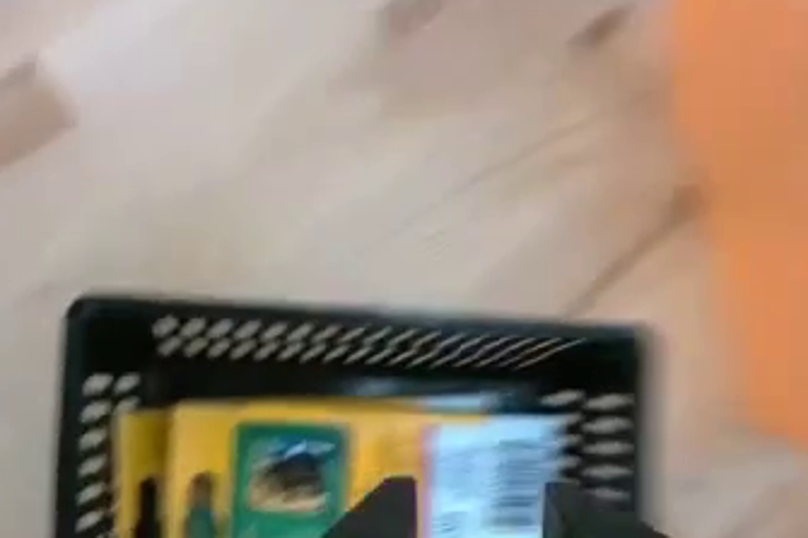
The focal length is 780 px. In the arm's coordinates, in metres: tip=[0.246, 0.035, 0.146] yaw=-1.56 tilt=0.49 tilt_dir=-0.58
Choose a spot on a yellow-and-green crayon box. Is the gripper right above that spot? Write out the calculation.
Yellow-and-green crayon box: pixel (283, 488)
Spot straight below the gripper: (329, 462)
Error right in the picture ≈ -0.013 m
Error up in the picture ≈ -0.007 m
Picture right, in the arm's axes = (cos(yaw), sin(yaw)) = (cos(-1.56), sin(-1.56)) = (0.011, -1.000)
Picture up, in the arm's axes = (-sin(yaw), cos(yaw)) = (1.000, 0.011)
Move = error right × picture right + error up × picture up = -0.013 × (0.011, -1.000) + (-0.007) × (1.000, 0.011) = (-0.007, 0.013) m
Goal = tip + move = (0.246, 0.035) + (-0.007, 0.013) = (0.239, 0.048) m
Distance to move = √((-0.007)² + 0.013²) = 0.015 m
Lined up (within 0.02 m)? 0.015 < 0.02, so yes
